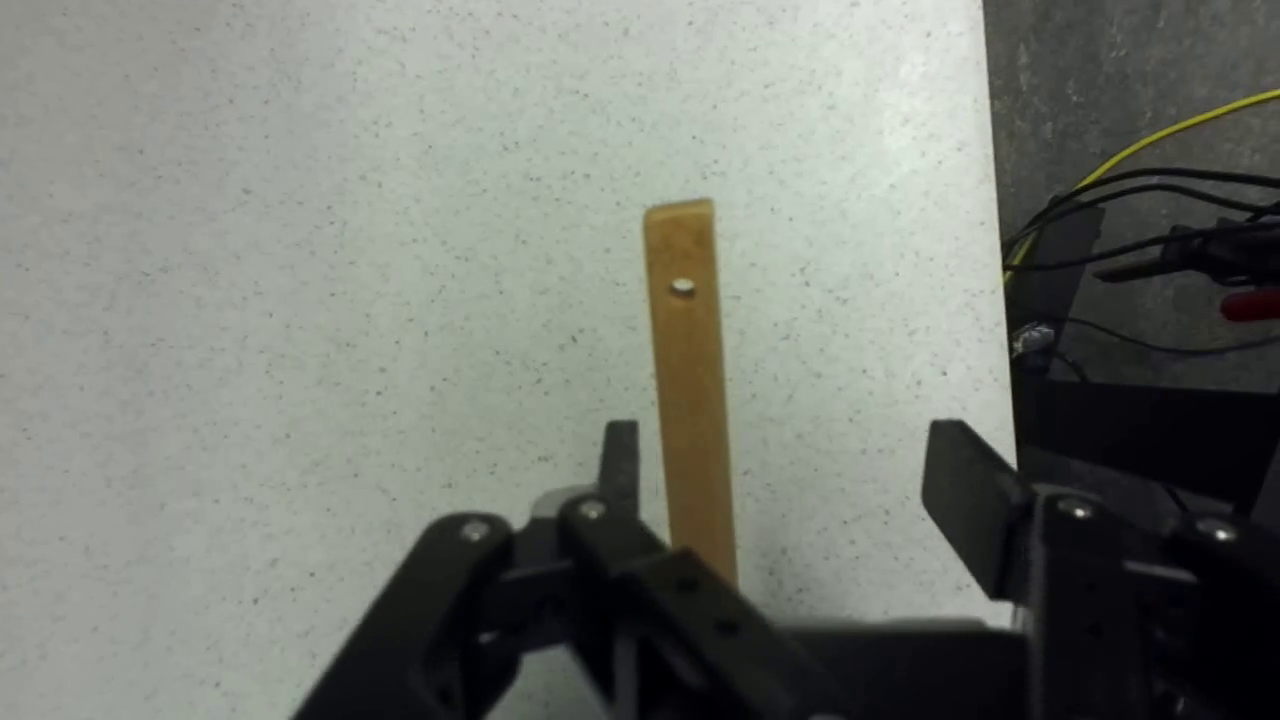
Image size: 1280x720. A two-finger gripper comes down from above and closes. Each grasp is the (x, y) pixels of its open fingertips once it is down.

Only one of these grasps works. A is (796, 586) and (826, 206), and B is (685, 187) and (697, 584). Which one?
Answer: B

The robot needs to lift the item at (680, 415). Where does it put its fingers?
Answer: [[618, 387], [779, 383]]

